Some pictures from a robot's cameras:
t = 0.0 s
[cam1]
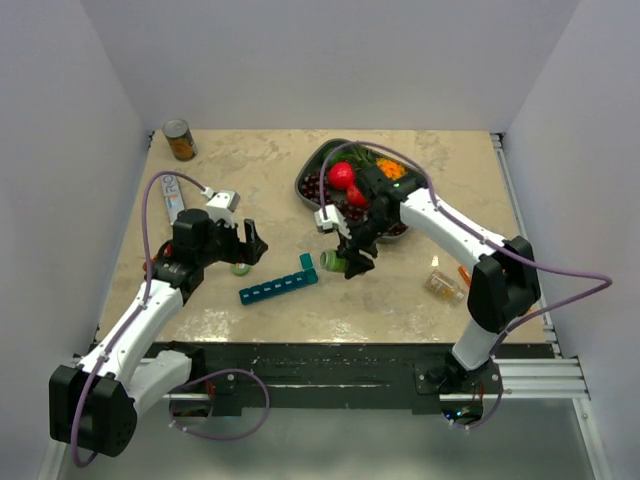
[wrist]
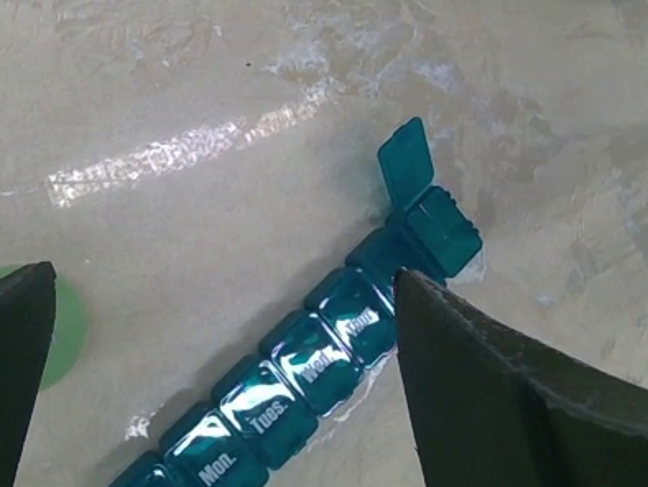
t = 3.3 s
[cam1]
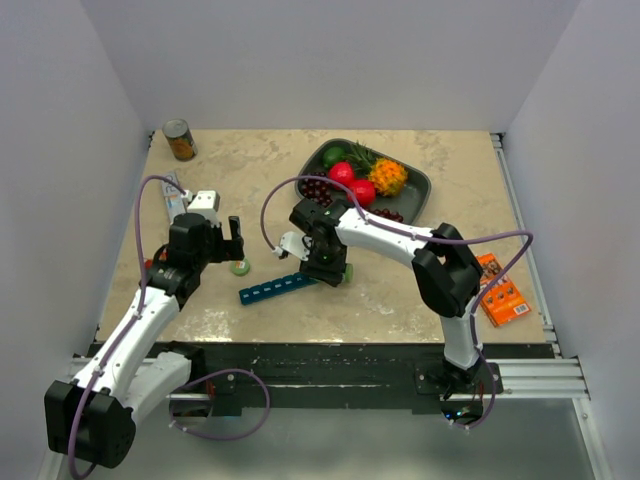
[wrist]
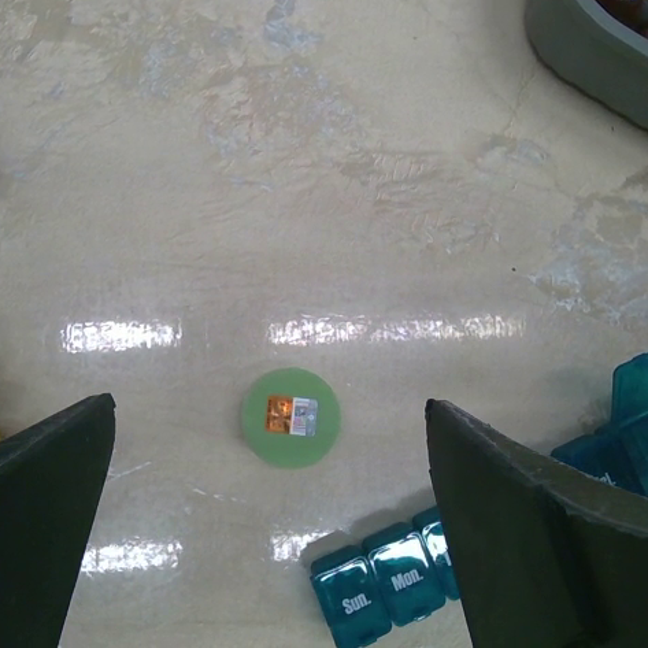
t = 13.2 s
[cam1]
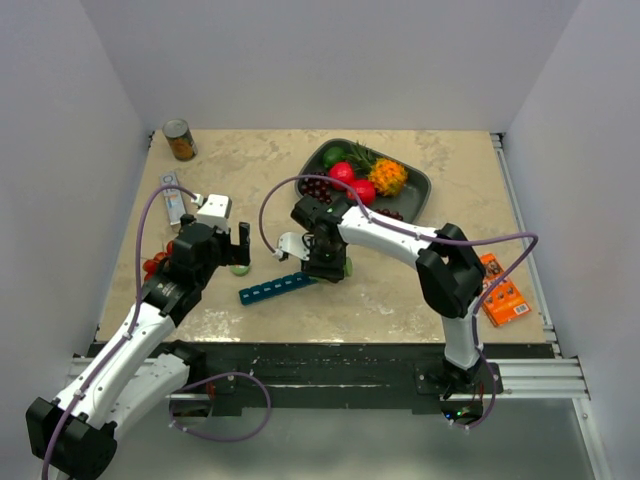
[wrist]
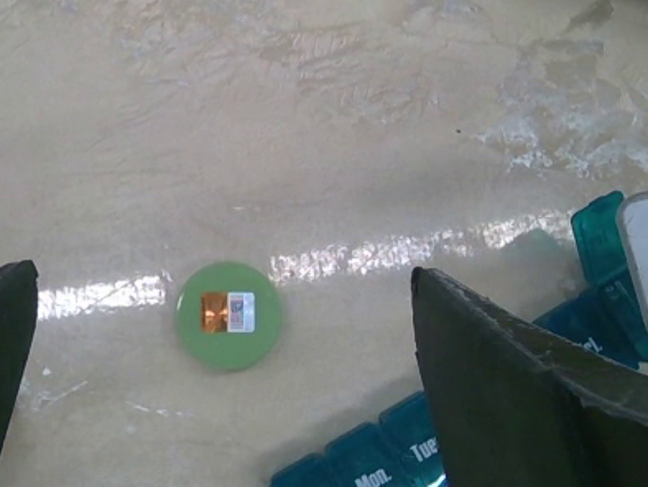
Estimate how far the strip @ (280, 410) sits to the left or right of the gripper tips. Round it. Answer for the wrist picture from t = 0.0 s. 2 cm right
